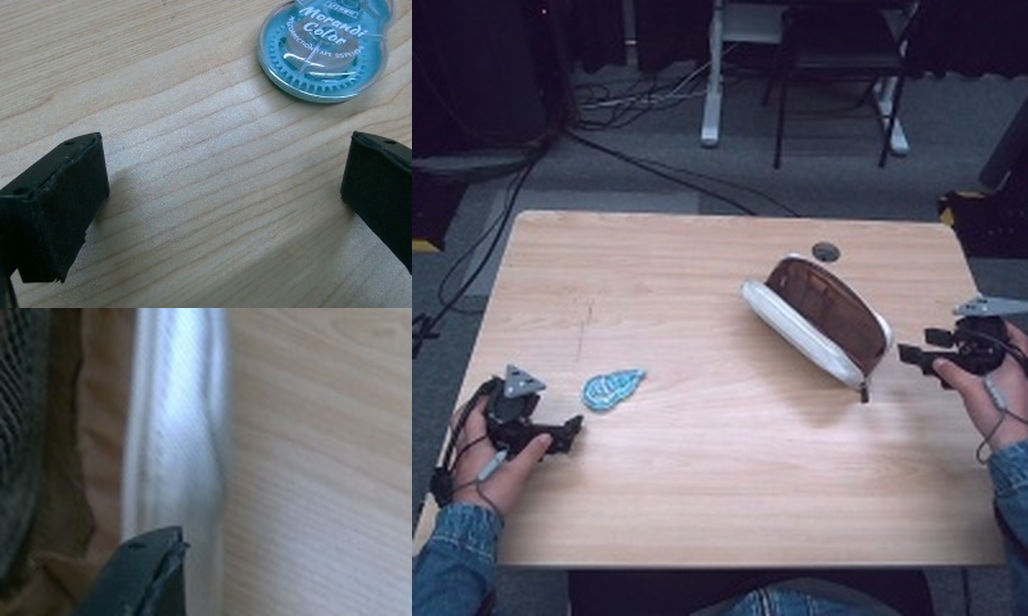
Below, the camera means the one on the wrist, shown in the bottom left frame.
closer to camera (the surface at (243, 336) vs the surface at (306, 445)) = surface at (306, 445)
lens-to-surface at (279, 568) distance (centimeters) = 20
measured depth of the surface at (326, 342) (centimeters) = 26
